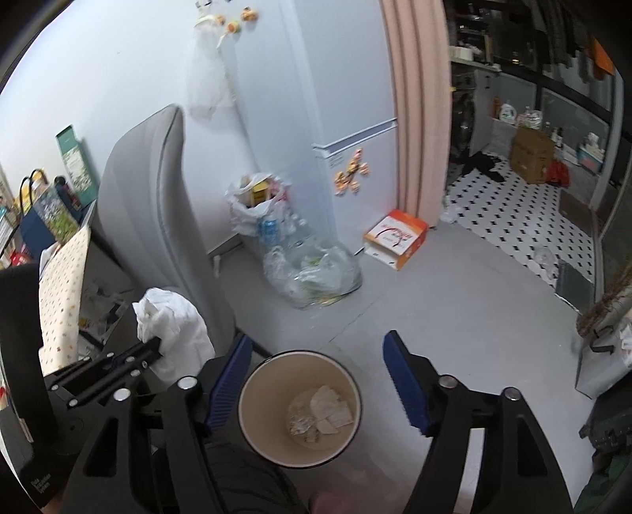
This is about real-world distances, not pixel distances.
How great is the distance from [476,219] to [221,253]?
5.067ft

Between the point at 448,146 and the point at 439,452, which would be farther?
the point at 448,146

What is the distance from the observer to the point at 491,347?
2.430 feet

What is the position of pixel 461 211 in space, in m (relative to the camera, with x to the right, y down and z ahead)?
(0.890, -0.365, 1.262)

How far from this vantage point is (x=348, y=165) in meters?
0.82

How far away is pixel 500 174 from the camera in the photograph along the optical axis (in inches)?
58.54

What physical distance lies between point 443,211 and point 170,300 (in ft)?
4.74

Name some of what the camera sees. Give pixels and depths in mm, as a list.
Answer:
- grey chair (158, 222): 305 mm
- bin (300, 403): 608 mm

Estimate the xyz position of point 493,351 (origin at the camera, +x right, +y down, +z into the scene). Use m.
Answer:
(0.701, 0.316, 0.729)

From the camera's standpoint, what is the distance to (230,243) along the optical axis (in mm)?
1350

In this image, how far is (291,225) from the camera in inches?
40.90

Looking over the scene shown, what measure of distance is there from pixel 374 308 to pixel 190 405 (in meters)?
0.95

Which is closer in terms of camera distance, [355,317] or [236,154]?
[355,317]

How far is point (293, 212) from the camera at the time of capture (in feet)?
3.75

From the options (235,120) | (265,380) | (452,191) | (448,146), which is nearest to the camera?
(265,380)

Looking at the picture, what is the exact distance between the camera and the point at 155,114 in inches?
13.74

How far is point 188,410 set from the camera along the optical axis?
5.8 cm

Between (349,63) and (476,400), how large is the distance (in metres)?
0.89
